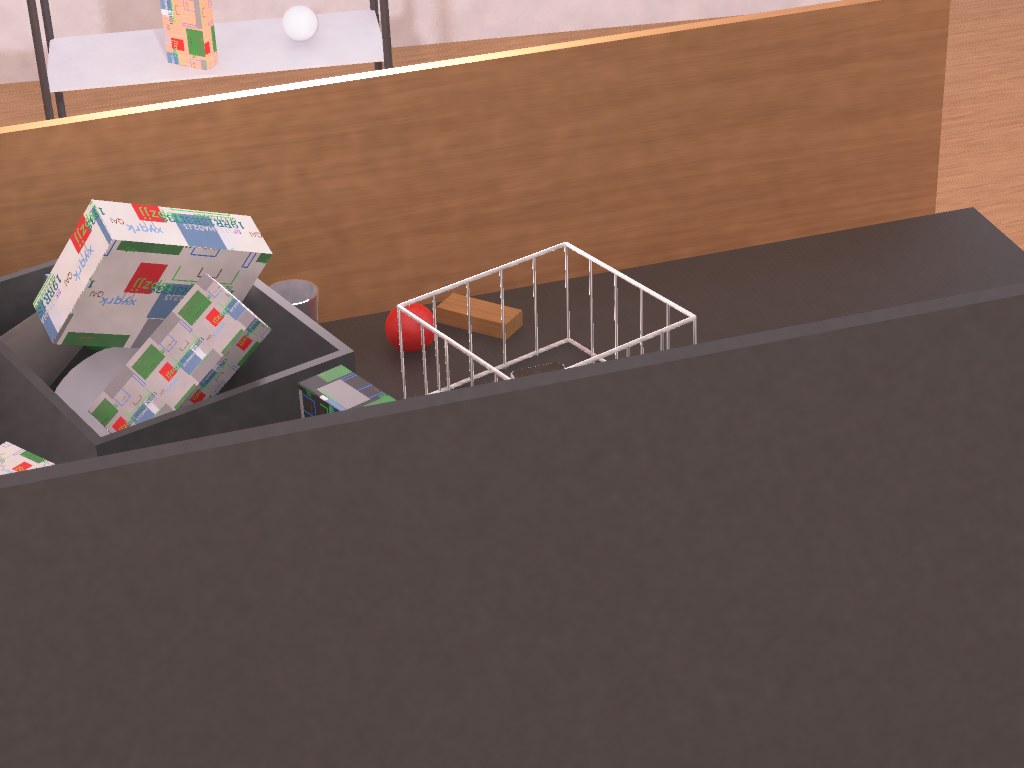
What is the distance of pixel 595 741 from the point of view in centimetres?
202.2

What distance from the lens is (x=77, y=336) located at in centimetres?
229.5

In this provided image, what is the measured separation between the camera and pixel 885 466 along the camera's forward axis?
1.96 metres

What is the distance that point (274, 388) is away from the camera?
2212 millimetres

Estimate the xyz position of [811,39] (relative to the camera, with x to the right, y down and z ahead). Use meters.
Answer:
(0.411, -0.473, 2.924)

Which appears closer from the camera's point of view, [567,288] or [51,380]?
[51,380]

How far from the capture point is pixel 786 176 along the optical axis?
302.1 cm

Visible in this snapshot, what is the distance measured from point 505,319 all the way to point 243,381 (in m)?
0.38

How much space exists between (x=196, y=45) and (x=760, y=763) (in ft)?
7.92

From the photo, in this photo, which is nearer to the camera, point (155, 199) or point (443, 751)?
point (443, 751)

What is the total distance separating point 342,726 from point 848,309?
1.09 m

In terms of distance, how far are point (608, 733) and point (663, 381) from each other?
0.38 metres

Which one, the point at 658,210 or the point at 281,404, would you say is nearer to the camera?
the point at 281,404

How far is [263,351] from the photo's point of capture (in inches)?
95.64

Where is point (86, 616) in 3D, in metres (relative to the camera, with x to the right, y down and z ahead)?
(-0.357, 0.195, 1.784)

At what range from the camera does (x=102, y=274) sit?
2.24 m

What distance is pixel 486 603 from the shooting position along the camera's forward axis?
1903 mm
